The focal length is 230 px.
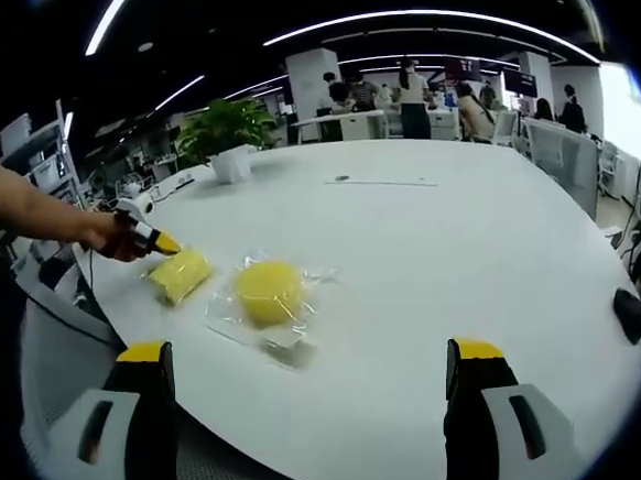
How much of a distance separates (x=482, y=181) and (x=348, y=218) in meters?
0.454

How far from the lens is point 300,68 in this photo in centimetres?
432.8

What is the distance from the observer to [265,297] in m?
0.236

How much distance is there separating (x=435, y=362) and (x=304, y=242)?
0.282 metres

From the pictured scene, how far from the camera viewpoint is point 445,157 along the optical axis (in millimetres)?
771

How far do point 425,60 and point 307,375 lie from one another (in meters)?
6.656

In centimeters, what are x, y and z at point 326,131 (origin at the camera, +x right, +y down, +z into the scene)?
(12.3, -193.0, 382.1)

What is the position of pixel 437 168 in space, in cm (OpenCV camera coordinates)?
(38.3, -23.1, 66.4)

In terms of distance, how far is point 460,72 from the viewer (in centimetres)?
204.2

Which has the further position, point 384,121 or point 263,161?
point 384,121

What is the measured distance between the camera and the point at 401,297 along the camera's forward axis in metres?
0.254

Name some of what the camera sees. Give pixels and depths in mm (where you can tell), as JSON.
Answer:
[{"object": "round white table", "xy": [485, 258], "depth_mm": 278}, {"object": "bagged yellow silicone block", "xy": [181, 273], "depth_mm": 316}, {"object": "bare forearm", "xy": [22, 207]}]

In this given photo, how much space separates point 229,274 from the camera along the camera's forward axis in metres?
0.346

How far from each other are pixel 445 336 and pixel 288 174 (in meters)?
0.771

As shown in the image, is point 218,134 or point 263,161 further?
point 263,161

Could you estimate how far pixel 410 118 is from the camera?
2.256 meters

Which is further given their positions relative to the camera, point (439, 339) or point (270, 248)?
point (270, 248)

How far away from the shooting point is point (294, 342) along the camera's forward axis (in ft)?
0.677
